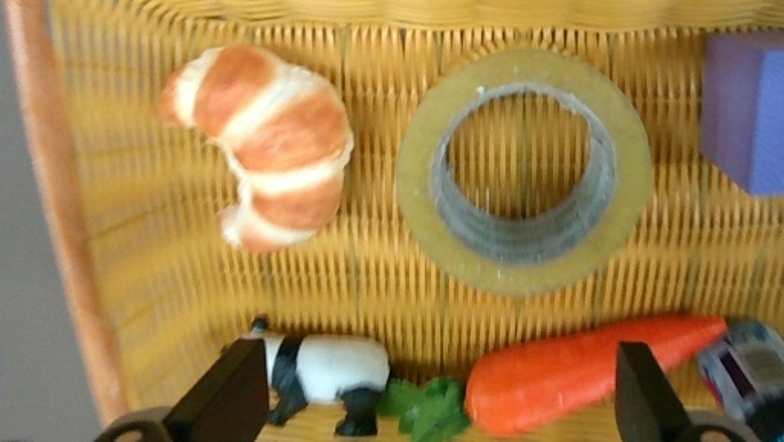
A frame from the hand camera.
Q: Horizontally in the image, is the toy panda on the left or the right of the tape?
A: left
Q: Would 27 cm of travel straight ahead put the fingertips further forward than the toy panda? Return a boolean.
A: true
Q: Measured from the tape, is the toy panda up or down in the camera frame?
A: down
